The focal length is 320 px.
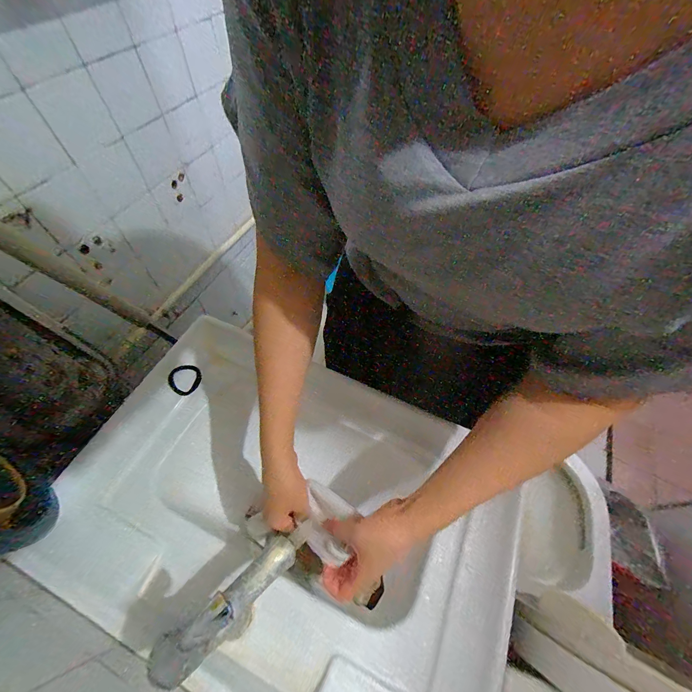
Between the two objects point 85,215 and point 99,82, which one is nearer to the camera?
point 99,82

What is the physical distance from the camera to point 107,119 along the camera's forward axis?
1.900 feet

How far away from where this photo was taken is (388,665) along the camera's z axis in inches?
14.32

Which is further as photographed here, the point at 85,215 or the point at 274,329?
the point at 85,215

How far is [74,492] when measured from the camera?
0.428m

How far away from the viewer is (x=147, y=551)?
17.09 inches

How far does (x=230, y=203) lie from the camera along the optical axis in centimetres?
94.0

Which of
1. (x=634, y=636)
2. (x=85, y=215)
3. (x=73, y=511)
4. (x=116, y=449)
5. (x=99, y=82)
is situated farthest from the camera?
(x=85, y=215)

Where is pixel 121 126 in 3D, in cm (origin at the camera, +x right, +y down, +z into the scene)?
(-42.8, -41.9, 60.5)

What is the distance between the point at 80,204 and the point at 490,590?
0.922m

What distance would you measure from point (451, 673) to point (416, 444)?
254mm

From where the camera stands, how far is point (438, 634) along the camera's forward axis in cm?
37.8

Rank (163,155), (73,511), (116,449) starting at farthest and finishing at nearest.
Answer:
(163,155) → (116,449) → (73,511)

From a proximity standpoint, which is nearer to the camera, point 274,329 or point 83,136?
point 274,329

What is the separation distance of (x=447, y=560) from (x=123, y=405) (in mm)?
520

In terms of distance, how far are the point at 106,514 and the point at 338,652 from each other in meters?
0.348

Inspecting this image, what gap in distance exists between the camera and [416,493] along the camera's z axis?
1.135 ft

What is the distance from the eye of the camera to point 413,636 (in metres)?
0.381

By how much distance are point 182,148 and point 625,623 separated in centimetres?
110.8

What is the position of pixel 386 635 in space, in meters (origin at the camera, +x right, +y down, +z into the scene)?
(0.049, 0.350, 0.383)

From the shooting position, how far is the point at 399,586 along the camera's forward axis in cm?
41.5

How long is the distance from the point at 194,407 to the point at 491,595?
0.492 metres

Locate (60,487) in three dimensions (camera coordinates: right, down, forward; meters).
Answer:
(-0.382, 0.189, 0.424)
